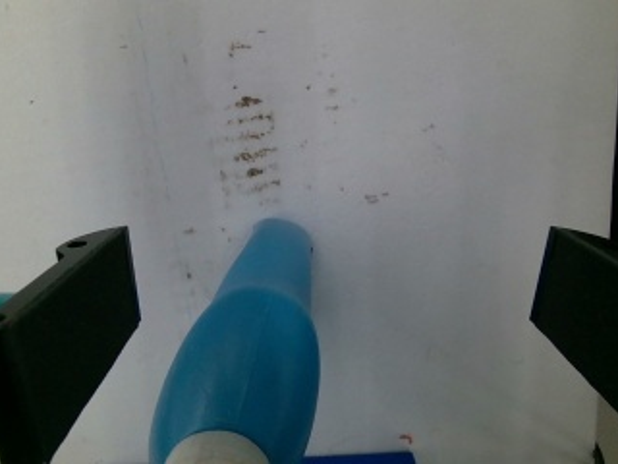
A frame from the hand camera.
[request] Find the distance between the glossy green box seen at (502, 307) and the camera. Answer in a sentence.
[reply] I'd need a view that shows the glossy green box, and this one doesn't.
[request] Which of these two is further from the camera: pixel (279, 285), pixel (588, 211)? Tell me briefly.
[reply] pixel (588, 211)
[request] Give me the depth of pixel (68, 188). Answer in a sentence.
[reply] Pixel (68, 188) sits about 27.2cm away.
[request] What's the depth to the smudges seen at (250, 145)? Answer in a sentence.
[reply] The camera is 26.8cm from the smudges seen at (250, 145).
